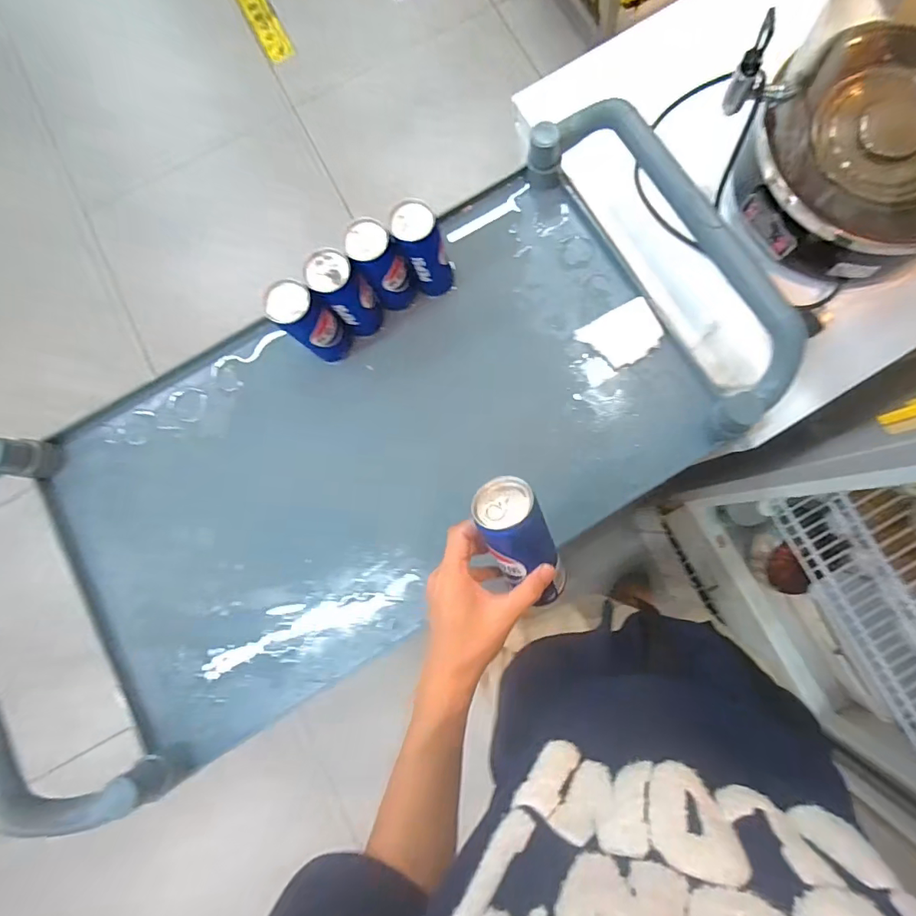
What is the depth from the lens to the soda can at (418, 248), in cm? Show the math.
Opposite edges: (400, 203), (449, 292)
Actual size across the view ~ 13.1 cm
Size in the image = sqrt((449 - 400)**2 + (292 - 203)**2) = 102 px
Focal length ~ 510 px
Distance = focal length * actual size / size in the image = 510 * 13.1 / 102 = 65.5 cm
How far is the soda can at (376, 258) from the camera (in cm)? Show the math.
Opposite edges: (353, 223), (411, 304)
Actual size across the view ~ 13.0 cm
Size in the image = sqrt((411 - 353)**2 + (304 - 223)**2) = 100 px
Distance = focal length * actual size / size in the image = 510 * 13.0 / 100 = 66.3 cm
